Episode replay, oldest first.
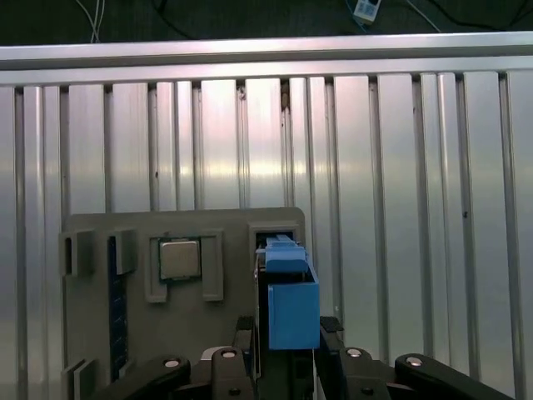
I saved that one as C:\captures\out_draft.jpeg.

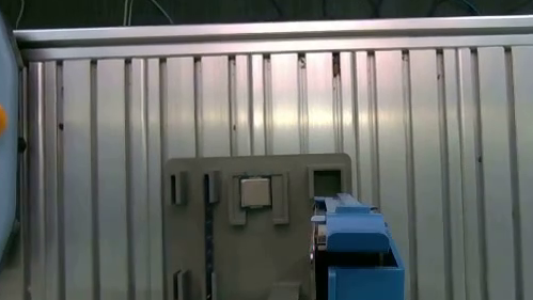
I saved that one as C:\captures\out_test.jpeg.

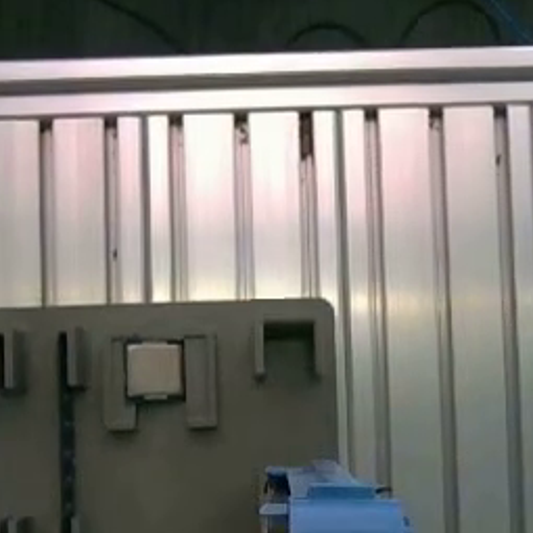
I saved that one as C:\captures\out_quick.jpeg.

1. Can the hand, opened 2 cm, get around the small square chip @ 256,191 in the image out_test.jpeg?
no
